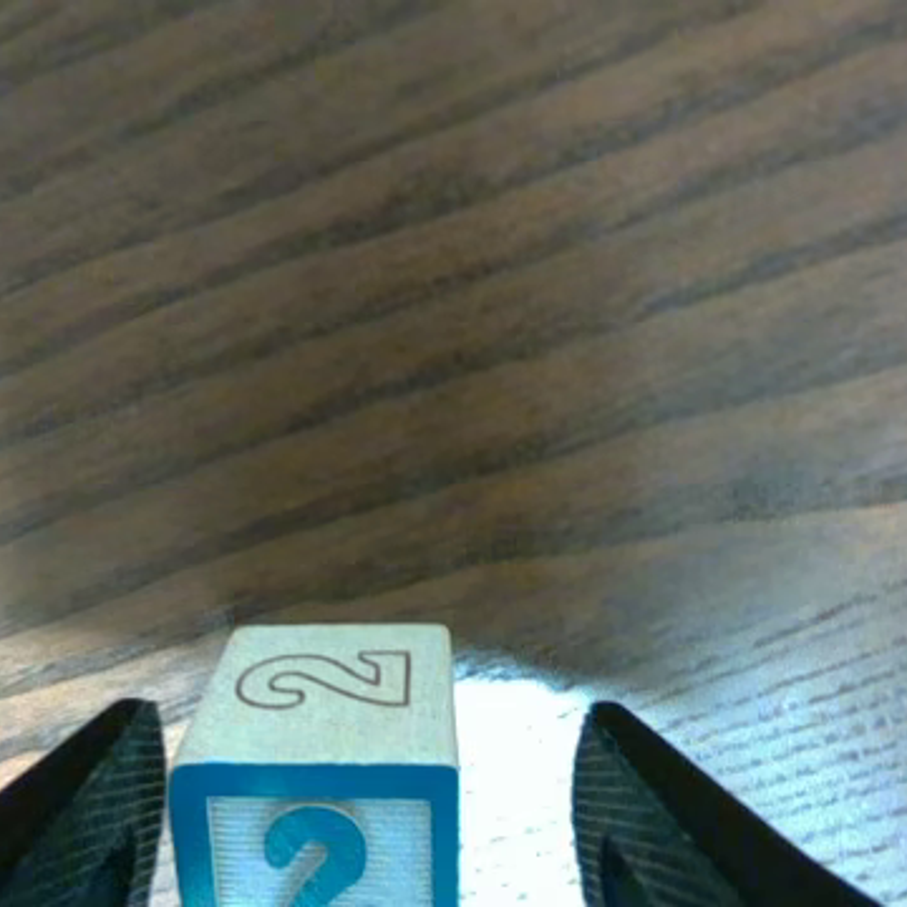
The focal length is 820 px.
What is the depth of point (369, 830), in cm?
8.1
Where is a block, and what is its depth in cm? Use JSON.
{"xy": [313, 779], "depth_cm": 7.9}
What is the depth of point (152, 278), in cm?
10.1
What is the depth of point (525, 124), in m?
0.094
